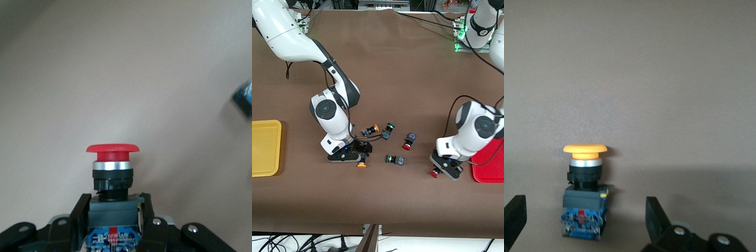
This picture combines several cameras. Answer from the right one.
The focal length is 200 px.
The gripper is lined up with the yellow button at column 584, row 183 once it moves 3 millimeters left and 11 millimeters up.
The image puts the yellow button at column 584, row 183 at a depth of 171 millimeters.
